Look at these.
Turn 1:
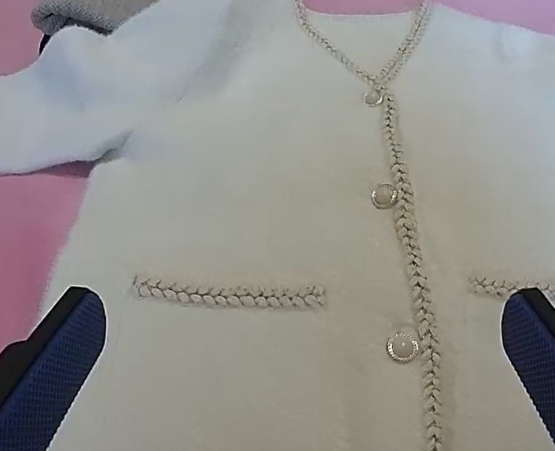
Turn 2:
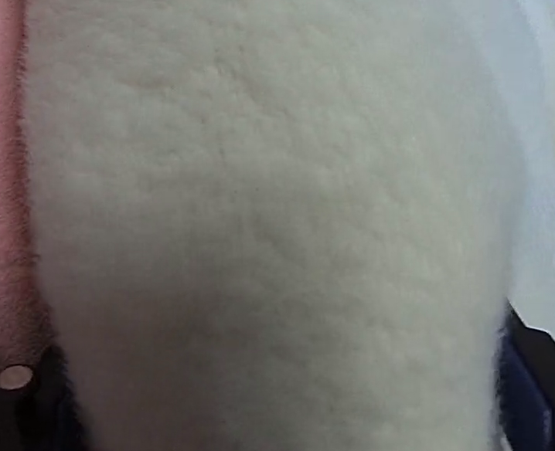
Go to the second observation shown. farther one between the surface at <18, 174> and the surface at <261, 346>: The surface at <18, 174>.
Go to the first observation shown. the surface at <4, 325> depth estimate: 13.8 inches.
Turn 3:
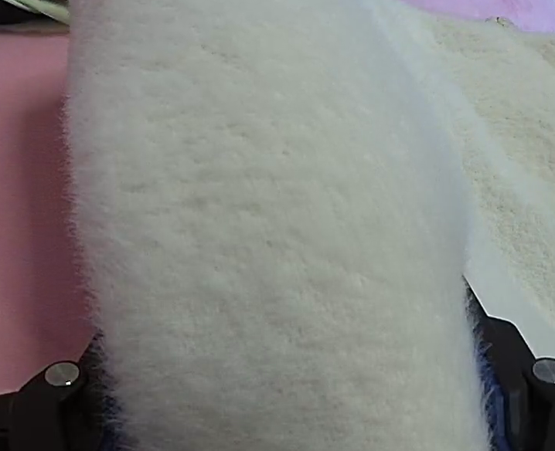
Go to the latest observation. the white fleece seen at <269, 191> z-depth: 3.3 inches.
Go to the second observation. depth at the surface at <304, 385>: 2.7 inches.
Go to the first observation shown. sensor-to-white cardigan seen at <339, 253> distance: 14.6 inches.
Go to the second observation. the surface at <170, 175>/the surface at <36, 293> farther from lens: The surface at <36, 293>.
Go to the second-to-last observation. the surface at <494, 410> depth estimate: 3.3 inches.
